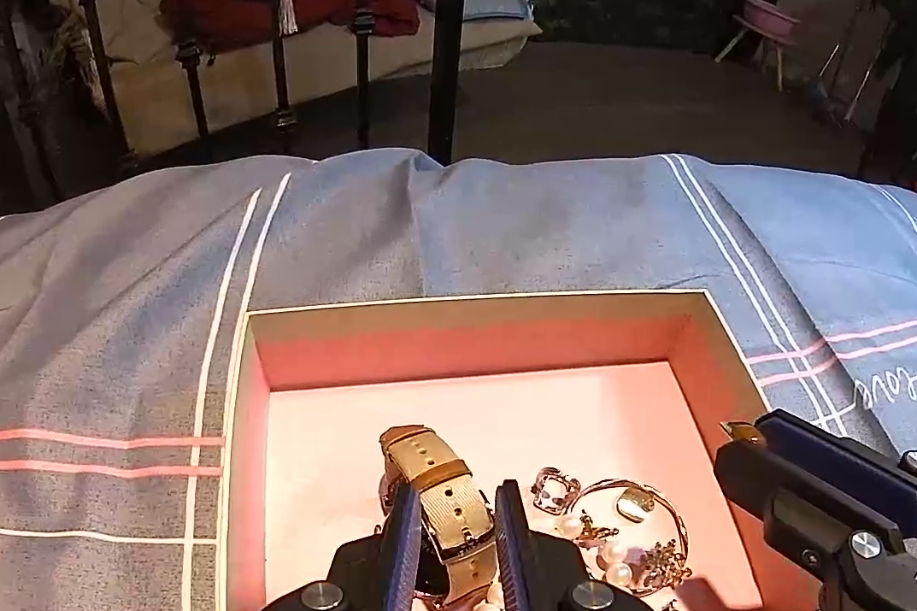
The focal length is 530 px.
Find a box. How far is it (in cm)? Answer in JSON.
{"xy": [596, 385], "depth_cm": 23.8}
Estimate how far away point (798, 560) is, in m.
0.092
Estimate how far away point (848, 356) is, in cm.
25.6
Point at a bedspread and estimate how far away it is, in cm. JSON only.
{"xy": [74, 455], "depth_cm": 18.1}
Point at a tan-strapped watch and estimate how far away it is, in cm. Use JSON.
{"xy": [459, 563], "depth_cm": 14.1}
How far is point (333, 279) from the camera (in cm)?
26.2
